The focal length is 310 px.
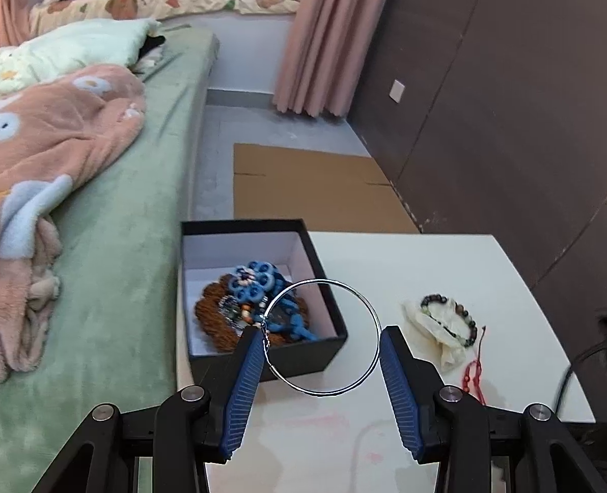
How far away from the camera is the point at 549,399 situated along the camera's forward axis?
0.783 ft

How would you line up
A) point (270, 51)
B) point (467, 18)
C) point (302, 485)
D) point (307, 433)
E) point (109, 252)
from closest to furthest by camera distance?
point (302, 485)
point (307, 433)
point (109, 252)
point (467, 18)
point (270, 51)

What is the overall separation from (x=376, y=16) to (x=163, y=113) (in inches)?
51.43

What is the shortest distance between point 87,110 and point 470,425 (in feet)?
1.851

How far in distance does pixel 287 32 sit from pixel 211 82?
1.571ft

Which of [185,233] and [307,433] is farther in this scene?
[185,233]

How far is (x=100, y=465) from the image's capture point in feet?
0.147

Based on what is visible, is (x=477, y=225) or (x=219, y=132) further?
(x=219, y=132)

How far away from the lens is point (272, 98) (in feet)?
5.196

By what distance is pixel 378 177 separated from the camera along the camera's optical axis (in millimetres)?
1340

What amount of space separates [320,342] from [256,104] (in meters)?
1.661

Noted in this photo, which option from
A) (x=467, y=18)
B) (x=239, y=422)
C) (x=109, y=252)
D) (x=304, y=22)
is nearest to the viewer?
(x=239, y=422)

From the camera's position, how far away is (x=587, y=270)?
49.0cm

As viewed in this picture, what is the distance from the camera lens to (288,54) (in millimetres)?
1306

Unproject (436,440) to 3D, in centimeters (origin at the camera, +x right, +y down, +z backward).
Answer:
(3.0, 4.5, -5.8)

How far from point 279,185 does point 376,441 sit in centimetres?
102.4

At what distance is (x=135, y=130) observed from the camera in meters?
0.402

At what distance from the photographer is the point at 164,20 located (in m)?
1.120

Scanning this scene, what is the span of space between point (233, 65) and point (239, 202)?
0.896m

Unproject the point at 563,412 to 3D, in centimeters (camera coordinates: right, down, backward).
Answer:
(29.3, 18.9, -22.5)

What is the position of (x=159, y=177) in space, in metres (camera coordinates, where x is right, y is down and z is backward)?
(-0.187, -0.089, -0.370)

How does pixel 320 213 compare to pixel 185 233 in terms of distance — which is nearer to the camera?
pixel 185 233

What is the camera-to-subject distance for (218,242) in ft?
0.822
